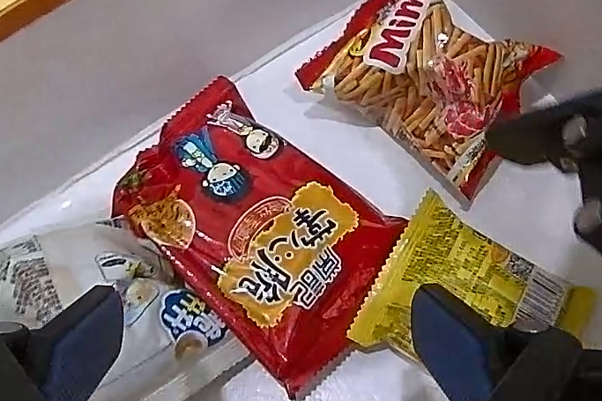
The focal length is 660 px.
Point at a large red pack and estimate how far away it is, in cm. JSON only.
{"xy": [286, 250], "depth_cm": 24.9}
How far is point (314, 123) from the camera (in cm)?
30.5
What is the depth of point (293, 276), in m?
0.244
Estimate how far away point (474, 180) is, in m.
0.269
